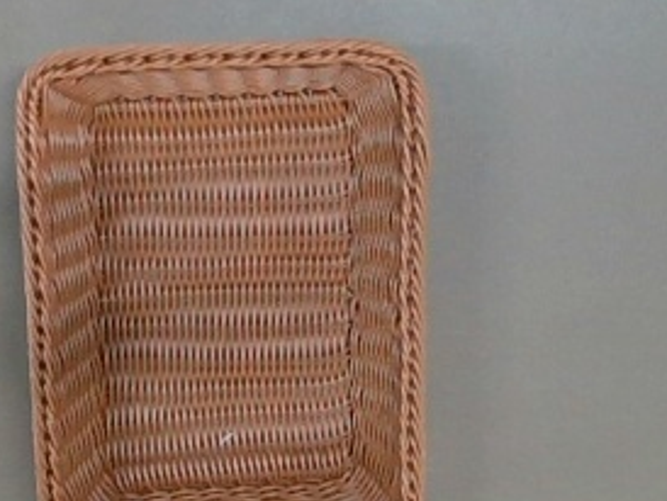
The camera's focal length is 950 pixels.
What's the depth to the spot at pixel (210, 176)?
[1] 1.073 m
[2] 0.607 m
[2] 0.607 m
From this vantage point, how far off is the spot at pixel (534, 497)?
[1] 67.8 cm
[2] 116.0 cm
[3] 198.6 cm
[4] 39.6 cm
[1] 67.8 cm
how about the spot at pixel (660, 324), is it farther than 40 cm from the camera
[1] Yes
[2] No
[1] Yes
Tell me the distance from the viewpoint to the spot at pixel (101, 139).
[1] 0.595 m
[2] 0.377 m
[1] 0.595 m
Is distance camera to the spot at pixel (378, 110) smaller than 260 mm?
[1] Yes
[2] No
[2] No
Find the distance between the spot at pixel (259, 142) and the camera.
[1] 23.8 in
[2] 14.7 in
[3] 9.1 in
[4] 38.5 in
[1] 23.8 in
